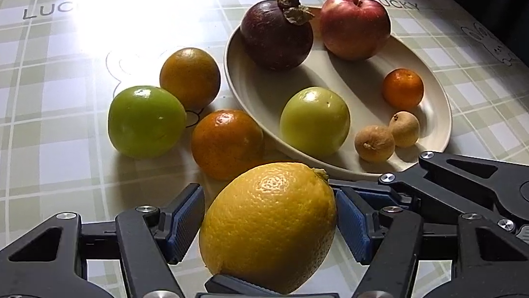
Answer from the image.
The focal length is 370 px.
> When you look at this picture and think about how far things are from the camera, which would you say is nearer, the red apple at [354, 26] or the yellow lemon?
The yellow lemon is in front.
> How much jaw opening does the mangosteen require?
My estimate is 53 millimeters.
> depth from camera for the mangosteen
Maybe 270 millimeters.
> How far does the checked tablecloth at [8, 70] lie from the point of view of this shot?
The checked tablecloth sits about 244 millimeters away.
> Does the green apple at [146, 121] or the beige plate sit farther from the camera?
The beige plate sits farther back.
